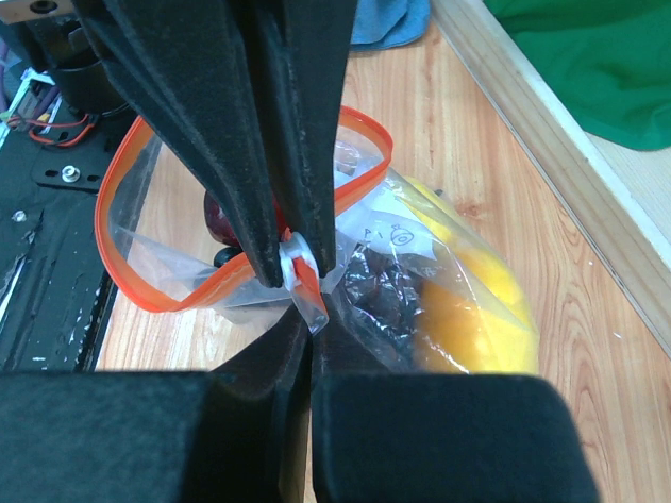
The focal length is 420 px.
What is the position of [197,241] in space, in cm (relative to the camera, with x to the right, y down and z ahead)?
(-11.4, -0.8, 33.9)

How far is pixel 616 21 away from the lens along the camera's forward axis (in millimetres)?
377

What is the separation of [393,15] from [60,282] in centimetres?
40.0

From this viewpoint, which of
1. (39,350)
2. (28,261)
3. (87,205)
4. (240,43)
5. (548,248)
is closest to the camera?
(240,43)

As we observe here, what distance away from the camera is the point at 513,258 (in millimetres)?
358

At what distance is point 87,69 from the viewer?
31.3 centimetres

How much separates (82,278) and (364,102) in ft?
0.968

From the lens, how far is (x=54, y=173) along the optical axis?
0.345m

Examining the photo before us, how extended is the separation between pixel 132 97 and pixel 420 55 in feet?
1.308

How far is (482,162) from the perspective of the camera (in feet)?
1.290

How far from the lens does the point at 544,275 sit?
1.165 ft

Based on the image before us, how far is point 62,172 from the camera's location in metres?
0.341

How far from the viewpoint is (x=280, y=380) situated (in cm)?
7.3

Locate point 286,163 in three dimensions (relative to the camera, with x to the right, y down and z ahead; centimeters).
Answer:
(-1.1, -2.0, 9.5)

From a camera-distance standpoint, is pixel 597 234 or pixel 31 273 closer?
pixel 31 273

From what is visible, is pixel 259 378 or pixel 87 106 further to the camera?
pixel 87 106

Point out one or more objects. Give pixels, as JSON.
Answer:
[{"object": "zipper", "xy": [134, 282]}]

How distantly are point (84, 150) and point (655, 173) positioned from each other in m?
0.533
